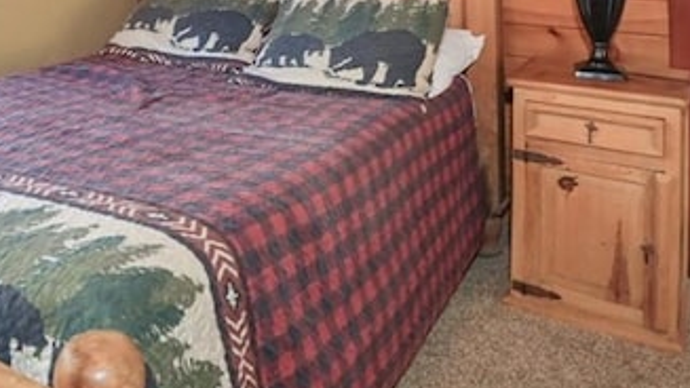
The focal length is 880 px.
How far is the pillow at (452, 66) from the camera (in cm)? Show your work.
Edges: (458, 28), (433, 98)
Actual span ≈ 23.2 cm
Apparent span = √((458 − 433)² + (98 − 28)²) = 74 px
Depth = focal length × actual span / apparent span = 880 × 23.2 / 74 = 275.9 cm
